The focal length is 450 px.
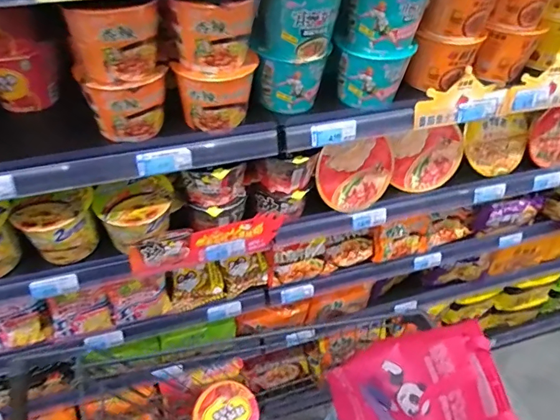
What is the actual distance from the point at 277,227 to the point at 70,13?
0.536 meters

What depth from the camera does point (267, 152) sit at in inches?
29.15

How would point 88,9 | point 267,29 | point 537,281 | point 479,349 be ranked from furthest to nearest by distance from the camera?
point 537,281 > point 479,349 > point 267,29 > point 88,9

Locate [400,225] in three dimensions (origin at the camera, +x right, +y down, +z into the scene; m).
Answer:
(0.287, 0.032, 1.109)

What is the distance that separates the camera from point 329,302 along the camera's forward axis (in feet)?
3.955

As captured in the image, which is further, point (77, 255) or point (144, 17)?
point (77, 255)

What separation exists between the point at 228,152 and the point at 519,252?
1040mm

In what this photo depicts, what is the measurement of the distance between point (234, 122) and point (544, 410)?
1574 mm

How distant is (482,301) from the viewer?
152.3 centimetres

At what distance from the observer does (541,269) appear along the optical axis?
1.521m

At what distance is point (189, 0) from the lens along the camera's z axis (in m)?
0.540

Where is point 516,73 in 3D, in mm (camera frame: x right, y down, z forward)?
(448, -264, 865)

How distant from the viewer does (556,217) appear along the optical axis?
4.138 feet

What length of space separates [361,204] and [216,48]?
1.600 feet

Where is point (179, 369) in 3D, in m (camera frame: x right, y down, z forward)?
(-0.265, 0.410, 1.184)

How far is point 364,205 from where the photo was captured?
3.149 feet

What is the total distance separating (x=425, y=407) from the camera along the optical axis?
894mm

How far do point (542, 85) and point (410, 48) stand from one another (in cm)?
32.2

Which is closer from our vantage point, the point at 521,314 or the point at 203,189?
the point at 203,189

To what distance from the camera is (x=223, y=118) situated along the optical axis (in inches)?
27.02

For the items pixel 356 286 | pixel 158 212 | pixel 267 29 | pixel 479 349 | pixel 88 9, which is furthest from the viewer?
pixel 356 286

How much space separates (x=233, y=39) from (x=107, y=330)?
0.687m

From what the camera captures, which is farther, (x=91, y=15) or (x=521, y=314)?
(x=521, y=314)
